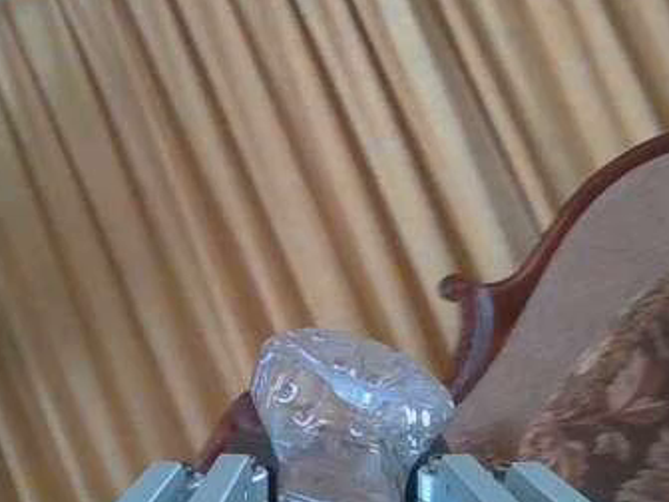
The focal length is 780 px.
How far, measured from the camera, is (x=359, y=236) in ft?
7.630

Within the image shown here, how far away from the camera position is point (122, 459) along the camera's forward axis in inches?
98.95

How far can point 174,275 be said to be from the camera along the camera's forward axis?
8.039ft

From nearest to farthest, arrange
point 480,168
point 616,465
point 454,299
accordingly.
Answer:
point 616,465
point 454,299
point 480,168

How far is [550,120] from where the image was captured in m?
2.255

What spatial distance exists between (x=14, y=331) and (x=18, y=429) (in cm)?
33.2

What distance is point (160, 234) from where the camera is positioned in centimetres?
245.2

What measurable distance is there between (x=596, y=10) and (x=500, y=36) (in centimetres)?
26.2

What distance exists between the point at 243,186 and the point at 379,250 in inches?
18.13

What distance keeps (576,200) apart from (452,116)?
23.71 inches

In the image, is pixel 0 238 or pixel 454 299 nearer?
pixel 454 299

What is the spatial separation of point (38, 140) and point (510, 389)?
5.617ft

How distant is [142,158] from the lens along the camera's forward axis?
2.452m

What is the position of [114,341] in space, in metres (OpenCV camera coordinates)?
(-0.716, 0.295, 2.495)

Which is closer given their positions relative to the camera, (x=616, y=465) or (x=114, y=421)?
(x=616, y=465)

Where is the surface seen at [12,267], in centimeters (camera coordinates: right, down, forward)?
(-107.3, 5.6, 254.3)

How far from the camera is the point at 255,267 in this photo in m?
2.397

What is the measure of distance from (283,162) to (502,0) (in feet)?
2.560

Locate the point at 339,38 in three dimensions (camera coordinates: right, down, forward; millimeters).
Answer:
(12, -622, 2302)

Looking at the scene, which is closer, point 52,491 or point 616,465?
point 616,465

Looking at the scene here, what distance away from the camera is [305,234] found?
7.734ft

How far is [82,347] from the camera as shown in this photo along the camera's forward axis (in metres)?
2.514

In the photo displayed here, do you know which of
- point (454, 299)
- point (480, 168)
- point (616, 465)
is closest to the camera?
point (616, 465)
